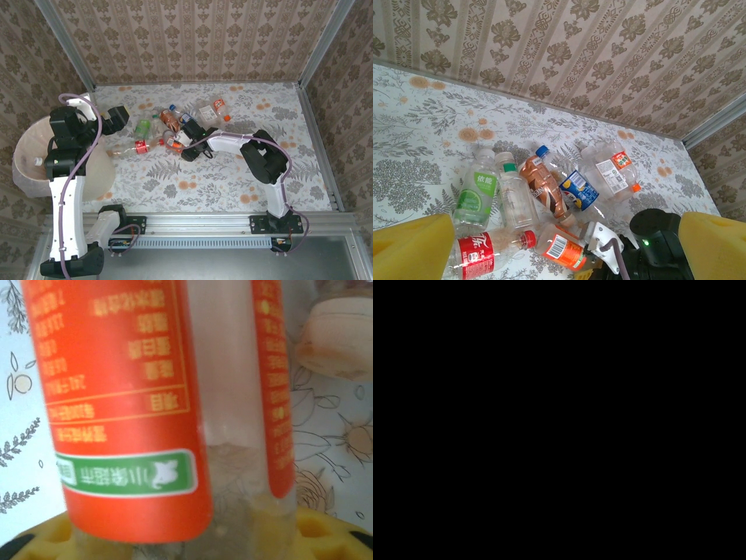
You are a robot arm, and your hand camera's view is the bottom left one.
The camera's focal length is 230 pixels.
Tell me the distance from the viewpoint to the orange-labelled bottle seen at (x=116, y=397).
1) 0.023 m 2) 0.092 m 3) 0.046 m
3) 0.046 m

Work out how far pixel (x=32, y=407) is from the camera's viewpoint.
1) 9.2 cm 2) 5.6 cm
1) 9.2 cm

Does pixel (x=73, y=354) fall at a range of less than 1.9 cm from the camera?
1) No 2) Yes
1) No

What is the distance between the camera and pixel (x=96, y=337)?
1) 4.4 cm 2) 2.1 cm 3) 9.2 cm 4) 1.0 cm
1) 4.4 cm

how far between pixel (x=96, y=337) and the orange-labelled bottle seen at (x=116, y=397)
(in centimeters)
1.2 cm

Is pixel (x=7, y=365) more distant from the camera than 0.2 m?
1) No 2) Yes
1) No

